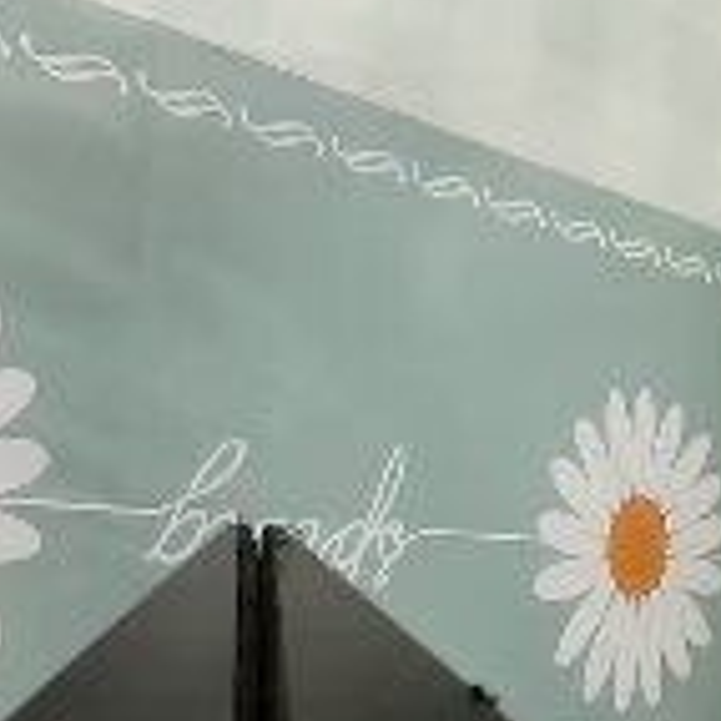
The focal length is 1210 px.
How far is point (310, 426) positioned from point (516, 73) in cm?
15.5

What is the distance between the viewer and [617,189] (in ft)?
1.54

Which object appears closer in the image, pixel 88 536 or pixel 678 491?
pixel 88 536

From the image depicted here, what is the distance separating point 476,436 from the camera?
41.4cm

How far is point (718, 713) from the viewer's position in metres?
0.51

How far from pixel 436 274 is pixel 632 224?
0.11 meters

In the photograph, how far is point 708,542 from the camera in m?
0.50

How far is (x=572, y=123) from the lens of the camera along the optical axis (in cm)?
45.2

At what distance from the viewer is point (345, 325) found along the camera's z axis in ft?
1.23

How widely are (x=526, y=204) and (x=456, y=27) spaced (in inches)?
2.61

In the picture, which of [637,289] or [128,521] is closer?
[128,521]

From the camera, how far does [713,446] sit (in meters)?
0.51

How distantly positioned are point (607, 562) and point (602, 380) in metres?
0.07

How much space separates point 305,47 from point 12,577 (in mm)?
179

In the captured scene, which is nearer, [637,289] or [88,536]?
[88,536]

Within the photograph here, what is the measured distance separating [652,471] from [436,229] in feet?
0.48

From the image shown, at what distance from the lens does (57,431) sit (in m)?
0.31

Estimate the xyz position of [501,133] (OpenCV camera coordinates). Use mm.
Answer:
(49, -79, 426)

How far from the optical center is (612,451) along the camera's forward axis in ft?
1.52

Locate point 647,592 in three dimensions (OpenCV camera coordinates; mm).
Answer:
(111, 90, 476)

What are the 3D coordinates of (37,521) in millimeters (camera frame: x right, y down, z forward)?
(-82, 41, 304)
